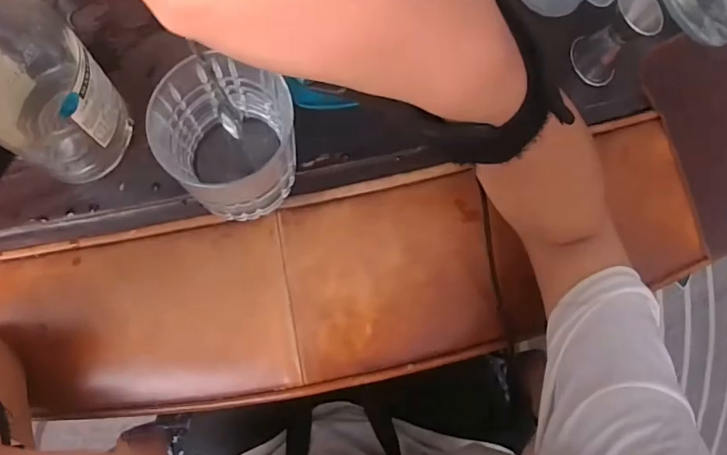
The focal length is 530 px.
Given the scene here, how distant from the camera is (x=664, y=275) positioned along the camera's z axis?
0.375 metres

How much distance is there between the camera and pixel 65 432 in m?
0.927

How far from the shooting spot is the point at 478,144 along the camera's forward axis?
0.185m

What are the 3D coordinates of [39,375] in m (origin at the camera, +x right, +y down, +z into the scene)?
(-0.230, 0.120, 0.331)

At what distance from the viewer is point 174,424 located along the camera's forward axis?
59.8 centimetres

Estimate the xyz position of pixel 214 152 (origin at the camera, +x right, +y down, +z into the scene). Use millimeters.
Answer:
(-104, -52, 358)

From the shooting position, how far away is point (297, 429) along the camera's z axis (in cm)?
53.2

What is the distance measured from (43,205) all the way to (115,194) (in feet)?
0.210

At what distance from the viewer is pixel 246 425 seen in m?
0.552

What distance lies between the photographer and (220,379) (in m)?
0.347

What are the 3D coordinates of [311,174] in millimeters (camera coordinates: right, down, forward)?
(-36, -37, 365)

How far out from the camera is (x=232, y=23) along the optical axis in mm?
120

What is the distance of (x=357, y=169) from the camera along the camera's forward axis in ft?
1.210
